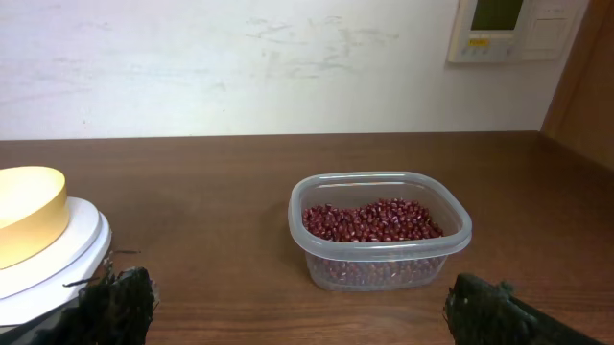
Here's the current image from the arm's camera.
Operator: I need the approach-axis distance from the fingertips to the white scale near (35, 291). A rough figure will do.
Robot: 12 cm
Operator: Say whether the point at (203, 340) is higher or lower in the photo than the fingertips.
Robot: lower
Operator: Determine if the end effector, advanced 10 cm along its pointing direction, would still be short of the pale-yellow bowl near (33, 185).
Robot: yes
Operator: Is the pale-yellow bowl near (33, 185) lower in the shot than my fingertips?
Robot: no
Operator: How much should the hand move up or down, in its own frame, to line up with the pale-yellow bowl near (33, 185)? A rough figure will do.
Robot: down by 8 cm
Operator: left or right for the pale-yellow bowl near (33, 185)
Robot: left
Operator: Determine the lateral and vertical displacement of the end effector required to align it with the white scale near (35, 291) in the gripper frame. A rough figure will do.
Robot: left by 23 cm / down by 13 cm
